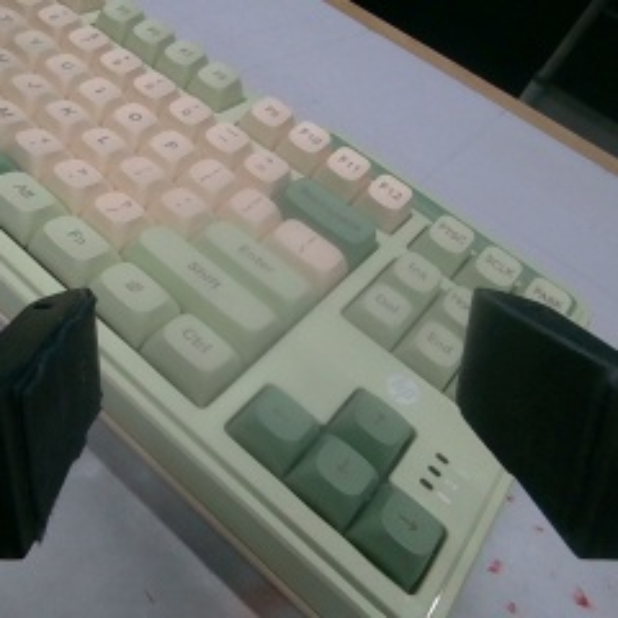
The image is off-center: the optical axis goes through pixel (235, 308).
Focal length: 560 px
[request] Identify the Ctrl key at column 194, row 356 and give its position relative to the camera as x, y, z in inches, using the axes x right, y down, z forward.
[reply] (-0.4, 0.5, 5.7)
